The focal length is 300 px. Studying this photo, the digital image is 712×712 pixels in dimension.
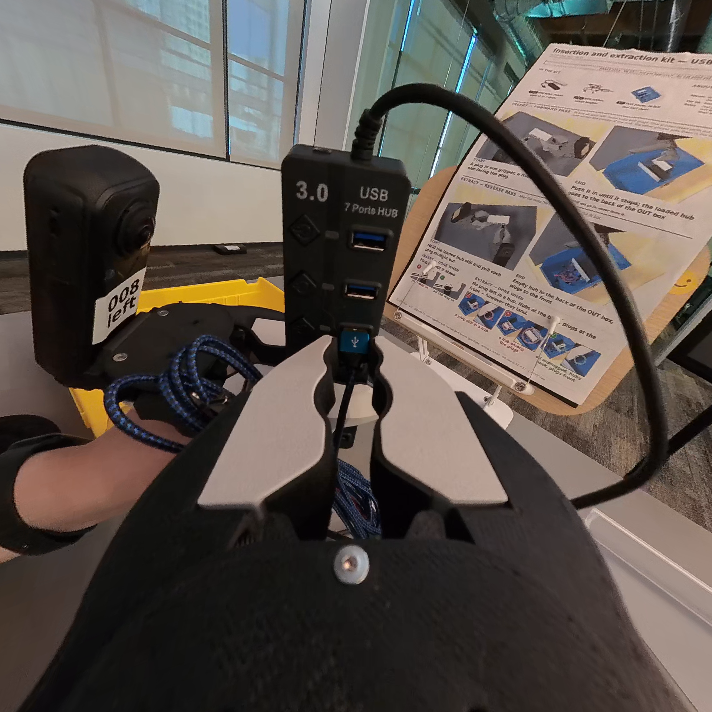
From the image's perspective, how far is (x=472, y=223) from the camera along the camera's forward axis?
1.350 feet

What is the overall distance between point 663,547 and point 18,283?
282.0cm

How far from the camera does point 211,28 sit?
2.169m

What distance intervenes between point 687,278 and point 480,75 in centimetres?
632.5

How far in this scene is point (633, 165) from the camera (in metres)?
0.335

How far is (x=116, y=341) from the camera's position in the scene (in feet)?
0.504

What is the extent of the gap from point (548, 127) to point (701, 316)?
3638mm

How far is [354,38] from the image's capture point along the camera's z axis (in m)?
2.535

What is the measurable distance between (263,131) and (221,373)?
3.438 meters

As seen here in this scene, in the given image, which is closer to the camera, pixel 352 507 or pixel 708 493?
pixel 352 507

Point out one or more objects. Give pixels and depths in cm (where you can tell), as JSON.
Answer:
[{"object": "tabletop", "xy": [558, 455], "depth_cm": 48.9}, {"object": "hub", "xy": [343, 238], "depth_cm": 11.5}, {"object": "plug", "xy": [353, 341], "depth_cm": 14.0}, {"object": "bin", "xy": [215, 296]}]

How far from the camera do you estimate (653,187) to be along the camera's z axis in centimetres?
32.3

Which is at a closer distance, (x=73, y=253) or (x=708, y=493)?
(x=73, y=253)

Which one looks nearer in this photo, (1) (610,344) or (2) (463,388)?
(1) (610,344)

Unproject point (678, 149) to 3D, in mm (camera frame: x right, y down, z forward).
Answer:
(349, -223, 323)

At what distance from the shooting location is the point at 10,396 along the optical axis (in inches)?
13.97

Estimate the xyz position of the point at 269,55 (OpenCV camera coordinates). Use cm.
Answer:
(-72.7, -252.7, 250.8)

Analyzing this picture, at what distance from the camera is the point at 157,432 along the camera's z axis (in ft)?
0.509
